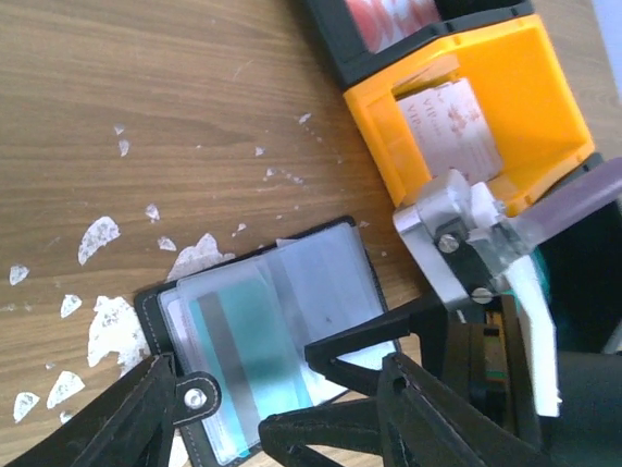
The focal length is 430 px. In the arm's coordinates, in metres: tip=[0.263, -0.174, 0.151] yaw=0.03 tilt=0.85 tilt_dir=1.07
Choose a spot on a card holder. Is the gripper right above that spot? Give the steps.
Card holder: pixel (260, 281)
Where the gripper would land: (137, 360)
Error right in the image ≈ 0.061 m
Error up in the image ≈ 0.041 m
Image right, in the arm's axes = (cos(yaw), sin(yaw)) = (cos(0.03), sin(0.03)) = (1.000, 0.030)
Image up, in the arm's axes = (-sin(yaw), cos(yaw)) = (-0.030, 1.000)
Move = error right * image right + error up * image up = 0.061 * (1.000, 0.030) + 0.041 * (-0.030, 1.000) = (0.060, 0.043) m
Goal = tip + move = (0.263, -0.174) + (0.060, 0.043) = (0.323, -0.131) m
Distance to move = sqrt(0.060^2 + 0.043^2) = 0.074 m
Lined up (within 0.02 m)? 0.074 >= 0.02, so no
